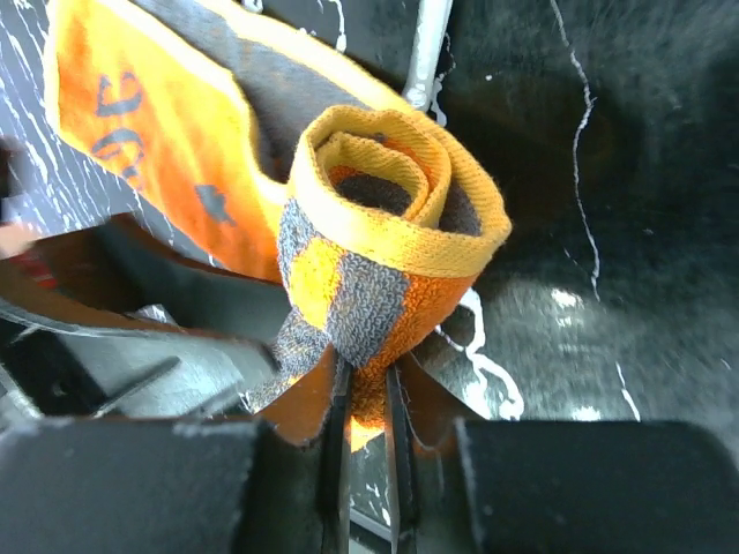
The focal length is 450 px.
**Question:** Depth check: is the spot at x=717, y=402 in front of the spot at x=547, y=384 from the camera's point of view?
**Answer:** yes

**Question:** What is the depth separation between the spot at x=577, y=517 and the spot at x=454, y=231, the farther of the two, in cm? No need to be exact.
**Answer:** 8

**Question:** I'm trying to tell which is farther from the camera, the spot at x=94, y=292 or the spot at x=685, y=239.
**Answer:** spot at x=94, y=292

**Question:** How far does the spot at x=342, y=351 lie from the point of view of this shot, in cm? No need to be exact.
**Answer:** 12

